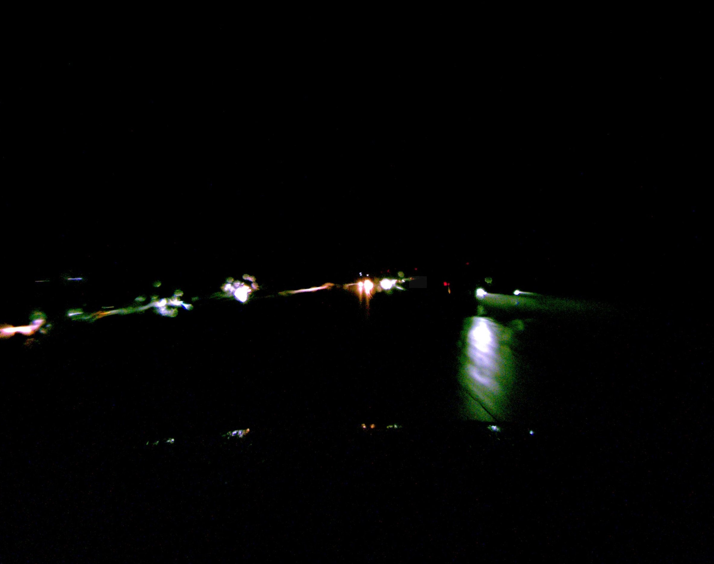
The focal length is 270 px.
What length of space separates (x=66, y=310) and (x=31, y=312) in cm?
1637

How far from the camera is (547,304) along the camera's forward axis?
1502 cm

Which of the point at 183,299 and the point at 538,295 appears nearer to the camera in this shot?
the point at 538,295

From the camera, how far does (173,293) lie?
3182 centimetres

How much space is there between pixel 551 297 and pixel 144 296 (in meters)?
32.7

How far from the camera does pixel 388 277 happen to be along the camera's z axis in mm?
4204

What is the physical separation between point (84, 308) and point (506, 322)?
2588 centimetres

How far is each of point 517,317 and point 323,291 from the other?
3230 centimetres

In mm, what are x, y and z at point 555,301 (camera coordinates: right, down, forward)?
(10348, 1027, 14359)

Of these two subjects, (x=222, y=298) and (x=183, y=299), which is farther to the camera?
(x=222, y=298)

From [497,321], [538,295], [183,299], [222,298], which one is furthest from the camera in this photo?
[222,298]

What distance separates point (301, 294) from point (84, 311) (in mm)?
16648

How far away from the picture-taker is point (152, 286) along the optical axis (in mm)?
27453

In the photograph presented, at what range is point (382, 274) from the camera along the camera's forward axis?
13.5 ft

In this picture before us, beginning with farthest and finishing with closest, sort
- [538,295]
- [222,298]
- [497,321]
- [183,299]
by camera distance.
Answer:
[222,298] > [183,299] > [538,295] > [497,321]

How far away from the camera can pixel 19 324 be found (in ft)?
37.8

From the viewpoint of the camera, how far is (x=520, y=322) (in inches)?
417

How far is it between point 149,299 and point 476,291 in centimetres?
2939

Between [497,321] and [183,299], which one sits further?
[183,299]

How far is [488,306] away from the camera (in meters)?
15.0

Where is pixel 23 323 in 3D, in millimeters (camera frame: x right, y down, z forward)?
(-14466, 1784, 11589)

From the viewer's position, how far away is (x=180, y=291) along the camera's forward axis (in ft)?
111

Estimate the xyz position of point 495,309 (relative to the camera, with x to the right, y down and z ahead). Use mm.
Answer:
(7486, 1505, 14857)
